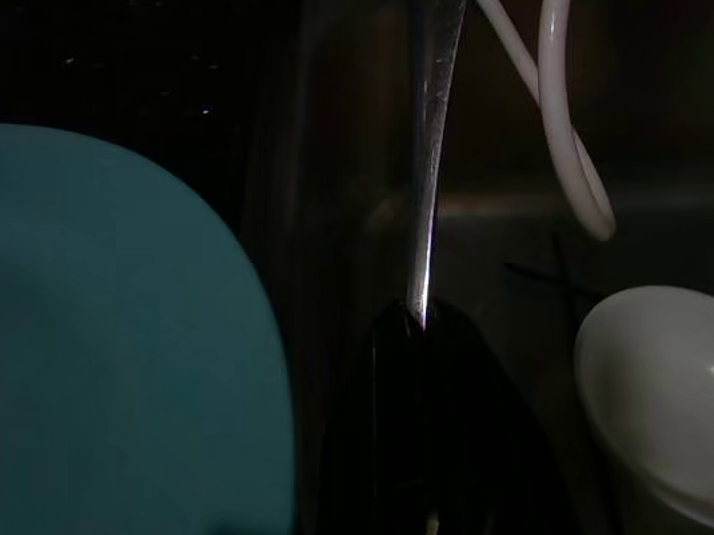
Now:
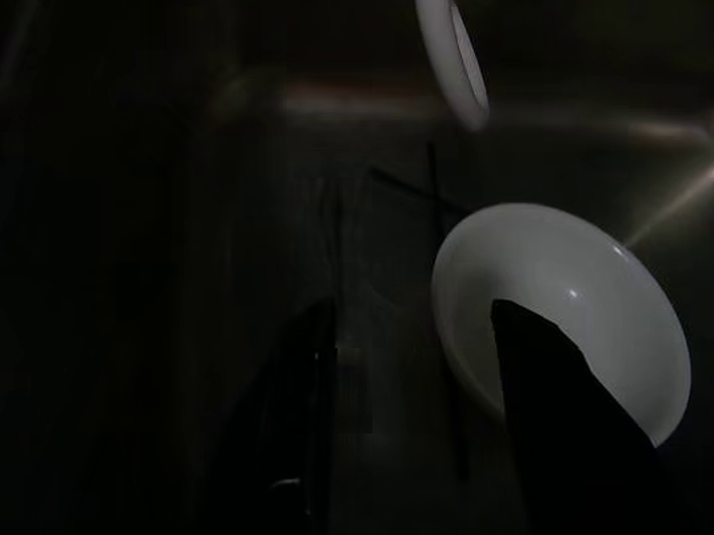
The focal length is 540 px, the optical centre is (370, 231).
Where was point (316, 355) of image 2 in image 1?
on the gripper
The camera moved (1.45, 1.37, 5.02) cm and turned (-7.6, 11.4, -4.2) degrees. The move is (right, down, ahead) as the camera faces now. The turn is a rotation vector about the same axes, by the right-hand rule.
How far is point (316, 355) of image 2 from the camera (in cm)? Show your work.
Same point in image 1: it moves with the camera, so can't triangulate
Estimated depth ≈ 8.8 cm
